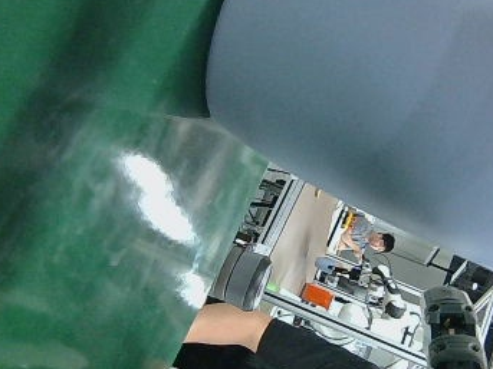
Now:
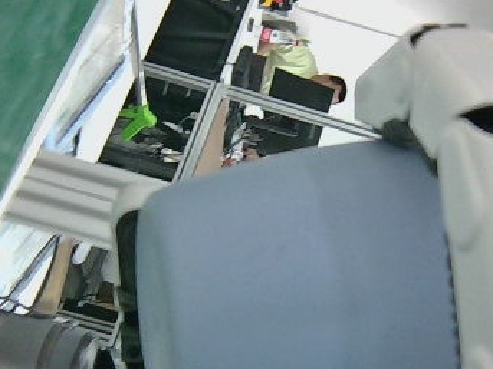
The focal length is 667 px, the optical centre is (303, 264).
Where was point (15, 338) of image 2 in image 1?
hidden
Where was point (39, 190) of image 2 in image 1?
hidden
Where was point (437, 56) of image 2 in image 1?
moved
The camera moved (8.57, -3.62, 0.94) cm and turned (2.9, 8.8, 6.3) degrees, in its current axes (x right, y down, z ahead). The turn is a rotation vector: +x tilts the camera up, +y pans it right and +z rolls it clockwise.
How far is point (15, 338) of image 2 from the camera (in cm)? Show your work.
In image 1: hidden, so can't triangulate
Depth by eye ≈ 78.1 cm
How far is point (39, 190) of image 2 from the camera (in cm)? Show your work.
In image 1: hidden, so can't triangulate
Depth by eye ≈ 53.7 cm
